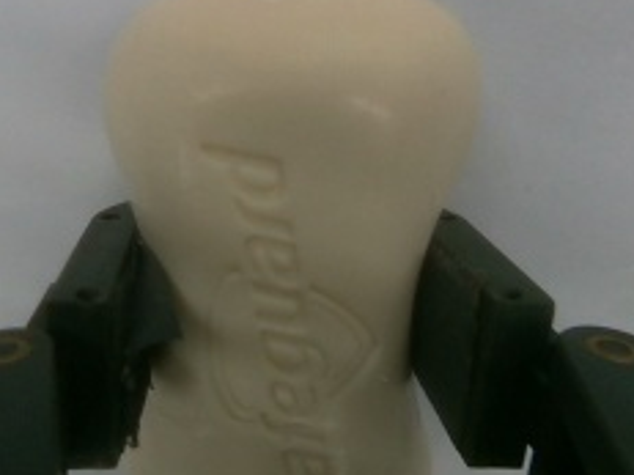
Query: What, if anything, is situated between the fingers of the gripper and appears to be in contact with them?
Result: A cream-coloured, soap-like bar.
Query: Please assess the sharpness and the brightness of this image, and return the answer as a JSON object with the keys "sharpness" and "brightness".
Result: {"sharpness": "soft and slightly blurry", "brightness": "somewhat dim"}
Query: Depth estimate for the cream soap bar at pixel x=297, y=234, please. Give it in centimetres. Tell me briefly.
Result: It's roughly 7.9 cm from the lens.
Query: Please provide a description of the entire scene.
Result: A smooth, cream-coloured bar with a narrowed middle and embossed lettering is positioned between two dark gripper fingers. The background is a plain, pale greyish surface with no other objects clearly visible.
